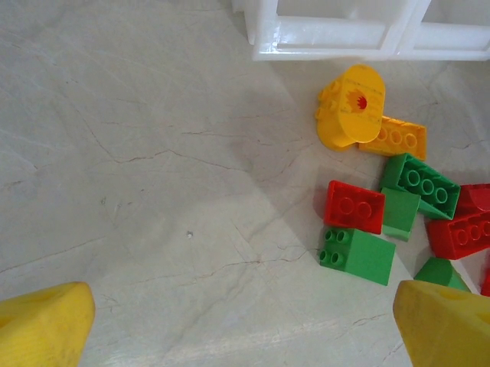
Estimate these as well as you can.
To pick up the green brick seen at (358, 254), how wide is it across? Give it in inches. 1.2 in.
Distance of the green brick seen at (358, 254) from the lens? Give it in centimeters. 21.0 cm.
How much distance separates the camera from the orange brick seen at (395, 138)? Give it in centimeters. 26.2 cm.
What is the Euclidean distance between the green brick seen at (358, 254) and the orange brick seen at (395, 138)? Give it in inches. 4.6 in.
